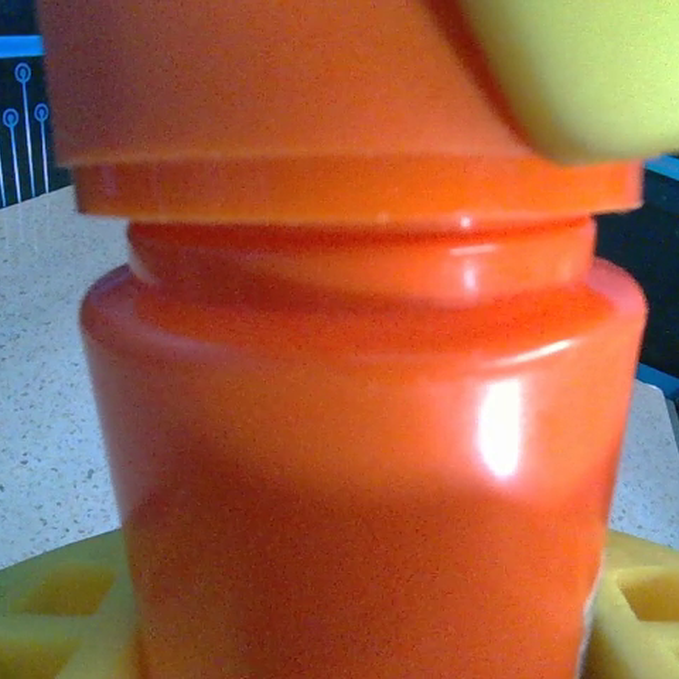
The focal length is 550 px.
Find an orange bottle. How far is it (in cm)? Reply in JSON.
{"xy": [364, 340], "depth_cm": 4.4}
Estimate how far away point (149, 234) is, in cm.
5.1
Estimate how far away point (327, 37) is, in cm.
3.8
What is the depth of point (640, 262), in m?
0.61
